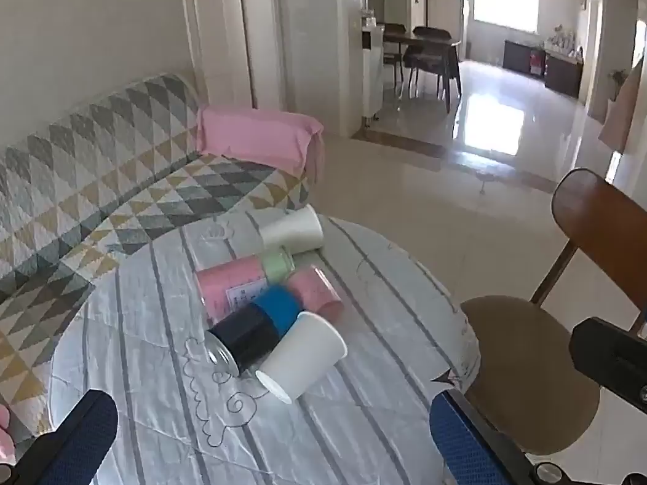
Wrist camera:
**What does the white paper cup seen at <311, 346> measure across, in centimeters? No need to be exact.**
The real-world width of the white paper cup seen at <311, 346> is close to 6 cm.

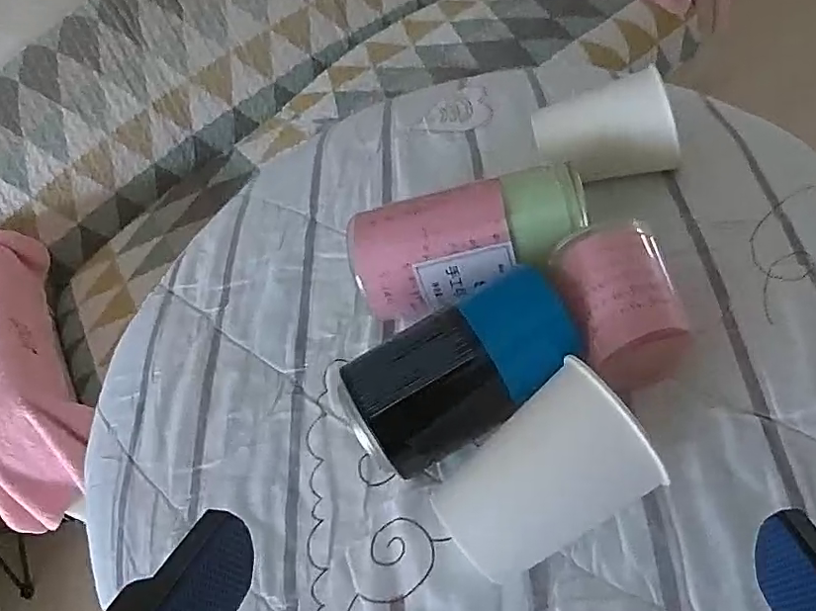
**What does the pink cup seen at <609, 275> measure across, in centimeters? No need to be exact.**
The real-world width of the pink cup seen at <609, 275> is close to 5 cm.

